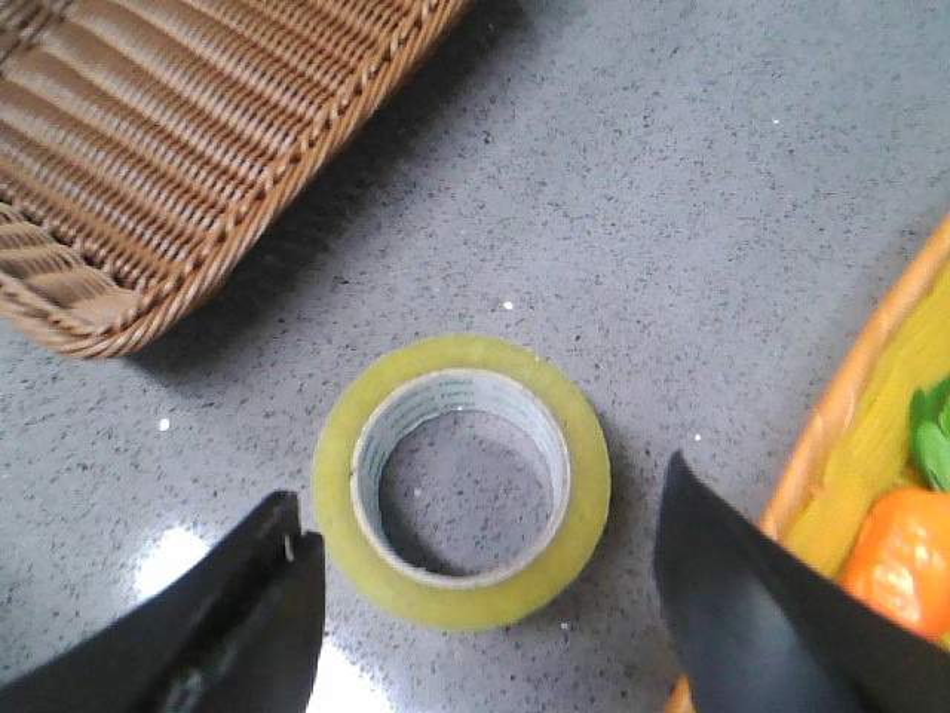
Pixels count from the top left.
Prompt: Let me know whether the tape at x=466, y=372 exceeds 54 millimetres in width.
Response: Yes.

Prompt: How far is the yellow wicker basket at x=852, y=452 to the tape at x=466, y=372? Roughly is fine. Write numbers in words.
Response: One hundred forty-eight millimetres.

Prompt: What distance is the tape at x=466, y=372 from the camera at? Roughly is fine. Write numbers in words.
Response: Two hundred eighty-nine millimetres.

